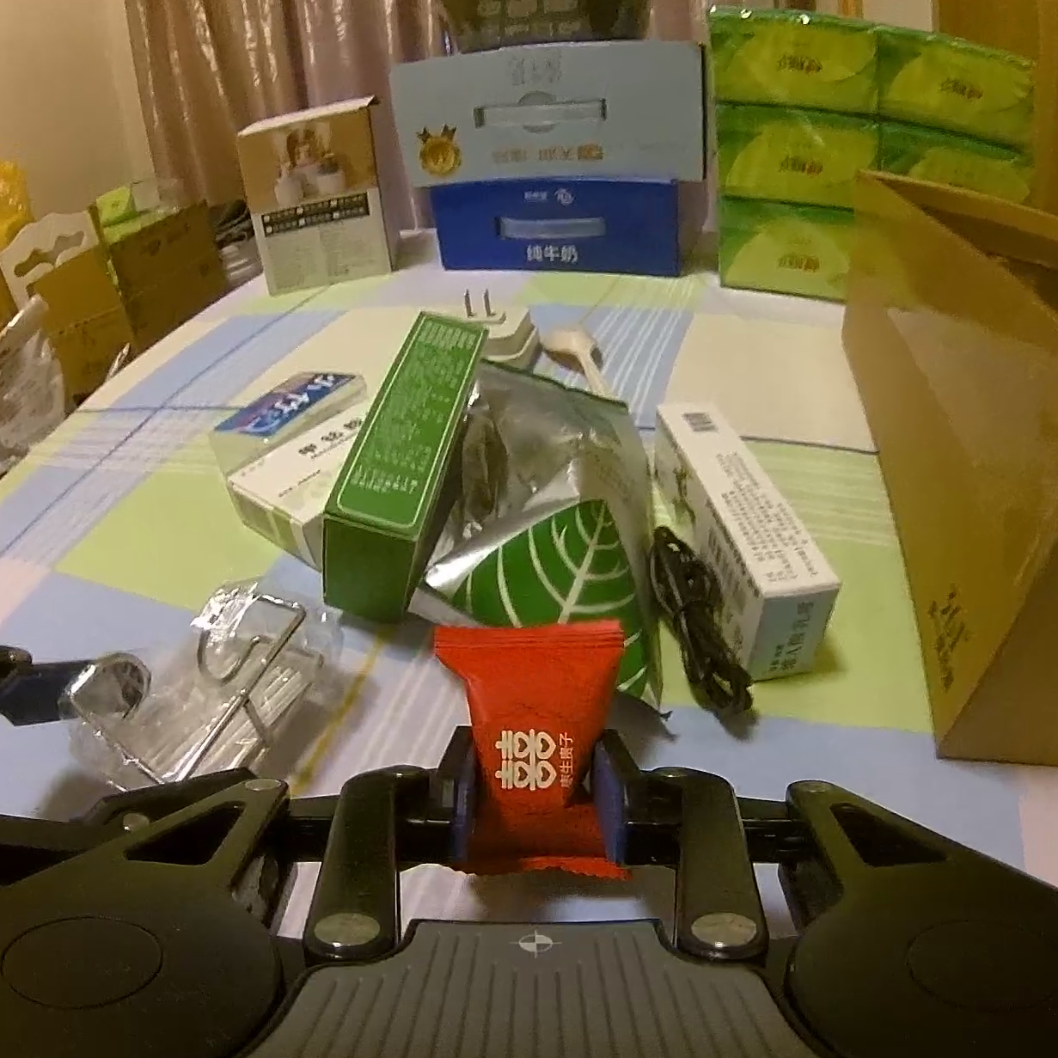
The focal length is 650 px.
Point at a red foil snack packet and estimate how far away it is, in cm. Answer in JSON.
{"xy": [538, 688], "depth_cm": 14.0}
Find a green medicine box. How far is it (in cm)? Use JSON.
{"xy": [390, 498], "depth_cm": 19.3}
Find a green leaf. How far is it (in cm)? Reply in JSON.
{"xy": [558, 571], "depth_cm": 19.5}
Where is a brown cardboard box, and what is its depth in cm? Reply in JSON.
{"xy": [1040, 377], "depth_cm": 11.3}
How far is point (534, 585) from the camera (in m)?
0.192
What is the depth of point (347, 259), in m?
0.555
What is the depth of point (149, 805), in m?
0.123
